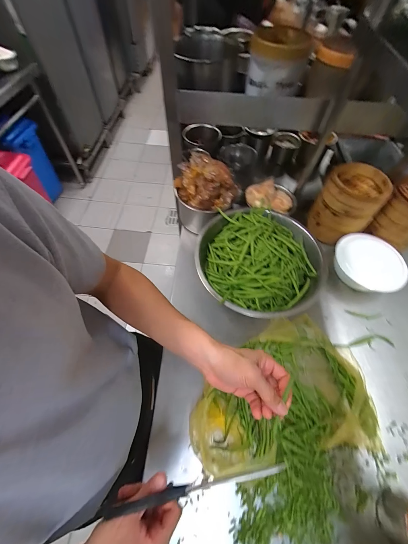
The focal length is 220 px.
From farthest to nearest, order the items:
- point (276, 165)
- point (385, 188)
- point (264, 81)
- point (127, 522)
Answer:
1. point (276, 165)
2. point (385, 188)
3. point (264, 81)
4. point (127, 522)

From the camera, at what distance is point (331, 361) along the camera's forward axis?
556mm

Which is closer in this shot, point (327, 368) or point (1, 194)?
point (1, 194)

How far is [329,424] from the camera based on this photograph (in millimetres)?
484

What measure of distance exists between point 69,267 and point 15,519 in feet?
0.786

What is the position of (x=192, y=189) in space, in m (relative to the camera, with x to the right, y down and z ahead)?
(-0.033, -0.247, 0.669)

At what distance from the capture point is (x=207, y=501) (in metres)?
0.429

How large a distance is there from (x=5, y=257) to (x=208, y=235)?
48.7cm

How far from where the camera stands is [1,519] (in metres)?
0.191

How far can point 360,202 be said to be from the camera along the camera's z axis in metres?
0.625

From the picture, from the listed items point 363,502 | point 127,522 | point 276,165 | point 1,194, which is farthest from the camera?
point 276,165

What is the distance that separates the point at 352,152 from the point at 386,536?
136.7cm

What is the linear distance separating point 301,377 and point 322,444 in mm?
143

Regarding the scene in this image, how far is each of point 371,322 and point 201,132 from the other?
1027mm

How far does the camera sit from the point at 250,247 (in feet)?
1.751

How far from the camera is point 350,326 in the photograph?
2.008 feet

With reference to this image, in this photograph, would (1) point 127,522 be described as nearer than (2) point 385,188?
Yes

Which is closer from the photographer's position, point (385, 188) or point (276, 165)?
point (385, 188)

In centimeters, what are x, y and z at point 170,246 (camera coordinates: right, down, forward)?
(-27.2, -20.6, 181.0)

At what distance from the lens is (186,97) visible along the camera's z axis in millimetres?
583

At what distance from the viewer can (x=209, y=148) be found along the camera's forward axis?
40.00 inches

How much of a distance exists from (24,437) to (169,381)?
1.181 ft

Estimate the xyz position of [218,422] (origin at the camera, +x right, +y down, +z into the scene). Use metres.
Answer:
(0.030, 0.320, 0.477)
